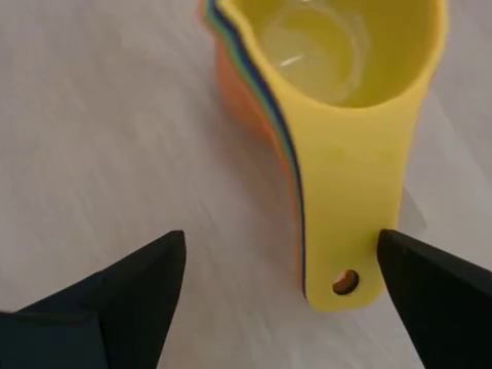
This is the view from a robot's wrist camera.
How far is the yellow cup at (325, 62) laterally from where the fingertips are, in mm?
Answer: right 21
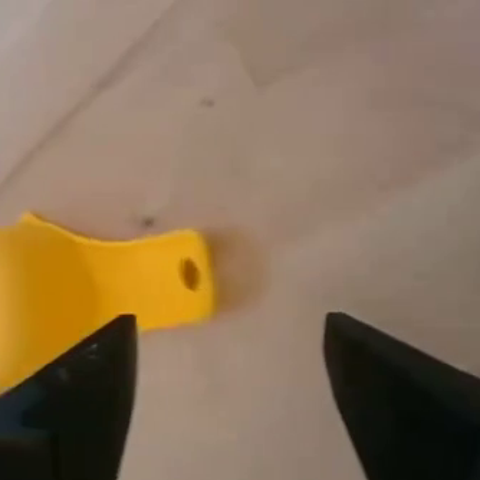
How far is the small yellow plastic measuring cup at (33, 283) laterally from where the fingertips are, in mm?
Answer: left 62
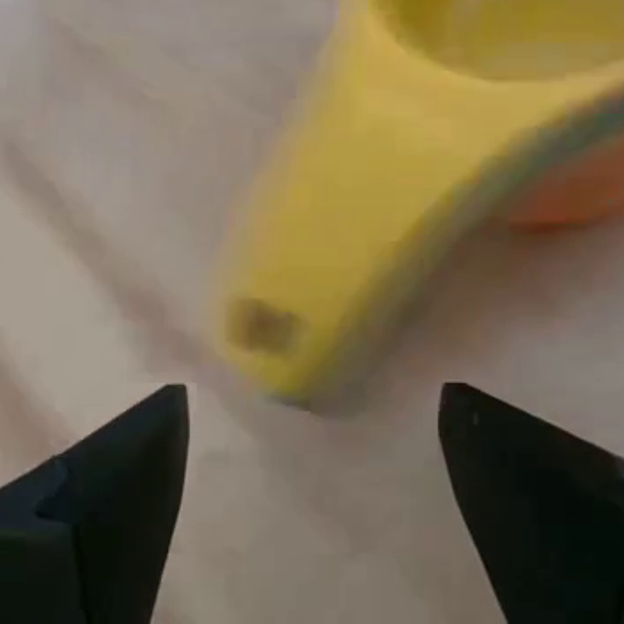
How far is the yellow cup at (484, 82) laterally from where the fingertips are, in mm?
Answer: right 29
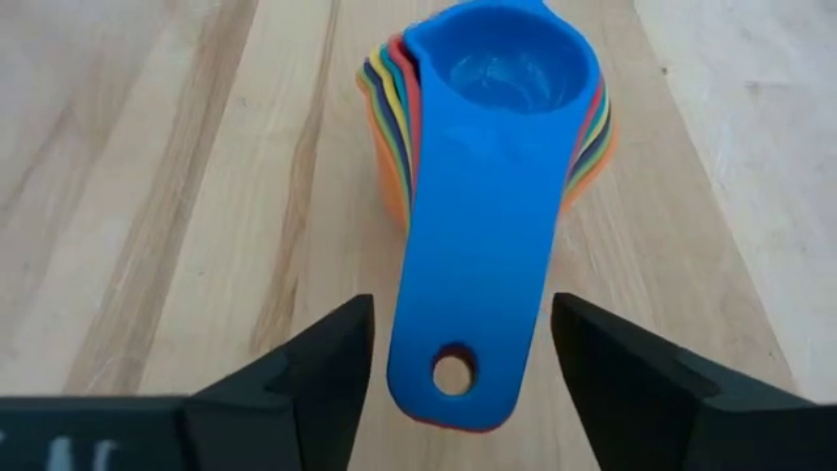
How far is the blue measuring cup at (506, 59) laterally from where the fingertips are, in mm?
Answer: right 16
